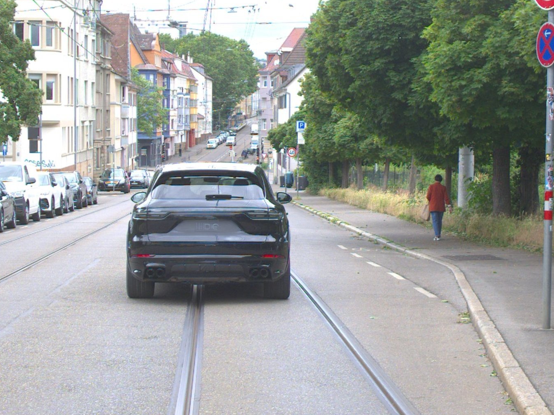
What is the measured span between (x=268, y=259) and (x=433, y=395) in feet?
19.7

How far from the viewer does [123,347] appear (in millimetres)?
12697

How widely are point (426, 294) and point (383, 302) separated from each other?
157 cm

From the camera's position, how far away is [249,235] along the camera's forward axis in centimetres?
1590

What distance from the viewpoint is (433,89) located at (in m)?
29.5

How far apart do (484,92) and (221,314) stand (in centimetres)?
1021

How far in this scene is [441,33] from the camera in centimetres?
2621

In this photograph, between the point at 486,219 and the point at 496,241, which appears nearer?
the point at 496,241

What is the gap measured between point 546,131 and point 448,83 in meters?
5.60

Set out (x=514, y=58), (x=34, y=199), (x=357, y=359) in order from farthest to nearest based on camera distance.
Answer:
(x=34, y=199)
(x=514, y=58)
(x=357, y=359)

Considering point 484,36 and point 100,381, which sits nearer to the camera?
point 100,381

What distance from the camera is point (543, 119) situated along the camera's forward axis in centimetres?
2453

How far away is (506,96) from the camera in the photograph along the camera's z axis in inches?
965

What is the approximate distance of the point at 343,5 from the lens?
31721mm

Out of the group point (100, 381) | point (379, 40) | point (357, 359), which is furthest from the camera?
point (379, 40)

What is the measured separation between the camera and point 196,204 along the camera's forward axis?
15967 millimetres

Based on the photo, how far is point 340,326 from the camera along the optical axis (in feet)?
49.0

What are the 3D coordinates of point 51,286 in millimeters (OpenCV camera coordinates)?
(-3096, 1085, 19212)

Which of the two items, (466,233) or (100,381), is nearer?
(100,381)

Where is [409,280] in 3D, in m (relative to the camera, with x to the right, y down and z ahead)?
(2.00, 1.10, 21.40)

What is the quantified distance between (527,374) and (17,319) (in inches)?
244

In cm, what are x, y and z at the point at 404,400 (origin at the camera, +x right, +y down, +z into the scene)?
(91, 136, 1006)

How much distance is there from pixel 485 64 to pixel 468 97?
68 cm
